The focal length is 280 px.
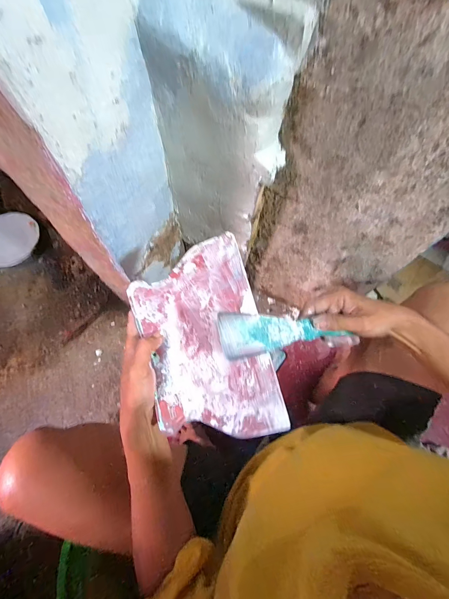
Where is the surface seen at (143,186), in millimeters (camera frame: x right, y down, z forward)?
(-131, -183, 454)

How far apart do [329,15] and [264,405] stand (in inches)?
15.47

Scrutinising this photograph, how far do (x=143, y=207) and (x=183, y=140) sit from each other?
12.7cm

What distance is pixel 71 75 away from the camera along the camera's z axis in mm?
267

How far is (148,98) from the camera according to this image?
38.1cm

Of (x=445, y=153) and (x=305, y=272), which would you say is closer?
(x=445, y=153)

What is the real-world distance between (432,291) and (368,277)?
0.371 feet

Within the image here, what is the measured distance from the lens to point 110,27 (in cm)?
28.3

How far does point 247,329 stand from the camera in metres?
0.289

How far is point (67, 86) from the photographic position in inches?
10.53

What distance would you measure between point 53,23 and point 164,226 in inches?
14.91

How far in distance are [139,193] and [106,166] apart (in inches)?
3.71

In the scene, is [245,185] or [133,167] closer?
[133,167]

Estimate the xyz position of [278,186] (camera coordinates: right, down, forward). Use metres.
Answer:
(0.096, -0.199, 0.495)

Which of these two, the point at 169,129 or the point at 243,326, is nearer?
the point at 243,326

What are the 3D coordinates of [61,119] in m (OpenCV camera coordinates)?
(-0.162, -0.178, 0.278)

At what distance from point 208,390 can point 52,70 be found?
0.334 m

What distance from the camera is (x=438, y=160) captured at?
1.128ft

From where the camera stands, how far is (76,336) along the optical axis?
881 mm

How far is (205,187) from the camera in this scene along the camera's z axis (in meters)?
0.505

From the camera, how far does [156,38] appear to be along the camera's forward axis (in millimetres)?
315

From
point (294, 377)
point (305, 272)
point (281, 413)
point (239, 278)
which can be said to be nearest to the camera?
point (281, 413)

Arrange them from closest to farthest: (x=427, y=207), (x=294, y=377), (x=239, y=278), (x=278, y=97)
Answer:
(x=239, y=278)
(x=278, y=97)
(x=427, y=207)
(x=294, y=377)
